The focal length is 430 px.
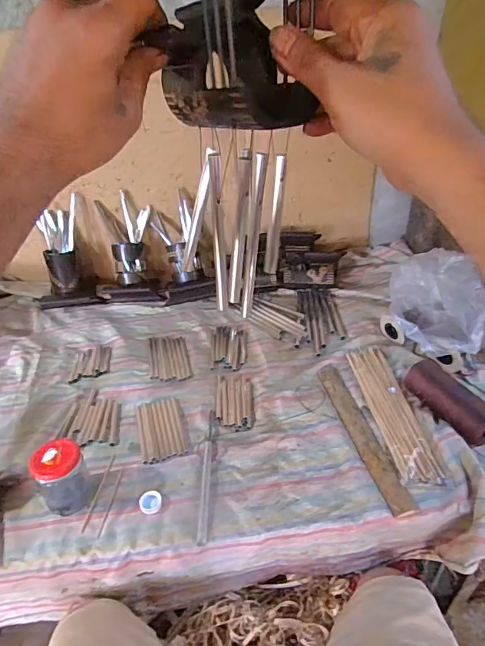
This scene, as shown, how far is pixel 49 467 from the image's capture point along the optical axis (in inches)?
22.99

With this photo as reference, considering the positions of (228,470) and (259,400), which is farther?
(259,400)

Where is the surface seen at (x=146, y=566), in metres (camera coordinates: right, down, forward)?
(-0.131, 0.332, 0.588)

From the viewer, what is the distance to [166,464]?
67.8 centimetres

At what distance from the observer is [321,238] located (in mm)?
1149

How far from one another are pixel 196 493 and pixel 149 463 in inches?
3.89

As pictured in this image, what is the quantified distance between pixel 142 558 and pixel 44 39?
57.6 centimetres

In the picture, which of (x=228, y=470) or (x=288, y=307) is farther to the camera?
(x=288, y=307)

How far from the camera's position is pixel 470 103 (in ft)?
2.612

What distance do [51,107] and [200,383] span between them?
0.629m

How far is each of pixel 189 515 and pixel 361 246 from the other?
2.699 ft

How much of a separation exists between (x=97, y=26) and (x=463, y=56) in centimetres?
83.2

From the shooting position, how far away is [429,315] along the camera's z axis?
84.3 cm

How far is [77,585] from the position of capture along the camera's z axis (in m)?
0.608

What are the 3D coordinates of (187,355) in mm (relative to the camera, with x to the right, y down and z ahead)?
(-113, 67, 891)

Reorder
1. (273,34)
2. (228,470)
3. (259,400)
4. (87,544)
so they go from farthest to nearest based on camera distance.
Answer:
(259,400) > (228,470) > (87,544) > (273,34)

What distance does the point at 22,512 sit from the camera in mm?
622

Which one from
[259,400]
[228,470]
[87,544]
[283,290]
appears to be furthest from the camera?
[283,290]

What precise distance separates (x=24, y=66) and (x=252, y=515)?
22.24 inches

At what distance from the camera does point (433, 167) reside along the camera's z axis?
0.227 m

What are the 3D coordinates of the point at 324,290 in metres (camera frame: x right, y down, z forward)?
(0.202, -0.080, 1.055)

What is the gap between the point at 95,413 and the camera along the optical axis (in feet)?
2.525

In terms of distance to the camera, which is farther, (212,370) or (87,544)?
(212,370)
